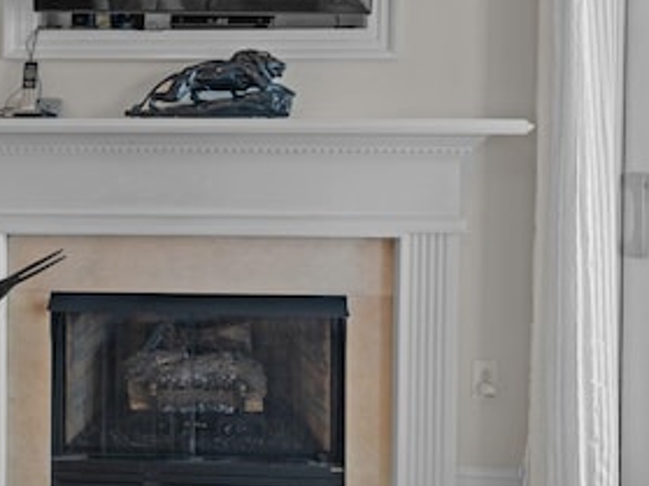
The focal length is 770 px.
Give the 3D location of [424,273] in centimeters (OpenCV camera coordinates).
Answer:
(27, 8, 231)

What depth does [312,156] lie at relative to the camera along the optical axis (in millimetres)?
2212

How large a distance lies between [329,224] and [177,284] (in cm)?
48

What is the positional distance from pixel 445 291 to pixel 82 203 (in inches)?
42.3

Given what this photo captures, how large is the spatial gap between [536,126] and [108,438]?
1556 mm

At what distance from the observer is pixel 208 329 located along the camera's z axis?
238cm

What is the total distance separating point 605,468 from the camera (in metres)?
2.32

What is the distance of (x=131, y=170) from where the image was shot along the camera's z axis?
7.08ft

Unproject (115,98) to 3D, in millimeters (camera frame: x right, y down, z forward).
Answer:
(-621, -426, 2194)

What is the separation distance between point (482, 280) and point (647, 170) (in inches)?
21.1

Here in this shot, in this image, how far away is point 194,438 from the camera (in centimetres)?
240

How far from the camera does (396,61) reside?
2289 millimetres

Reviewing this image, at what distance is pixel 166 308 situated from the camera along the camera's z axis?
227 centimetres

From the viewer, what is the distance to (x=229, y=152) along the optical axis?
2.17 m

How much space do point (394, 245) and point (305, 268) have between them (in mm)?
264

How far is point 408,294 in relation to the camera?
2313 millimetres

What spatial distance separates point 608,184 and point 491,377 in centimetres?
66

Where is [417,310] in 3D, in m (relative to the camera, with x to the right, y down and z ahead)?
(0.25, 0.19, 2.33)
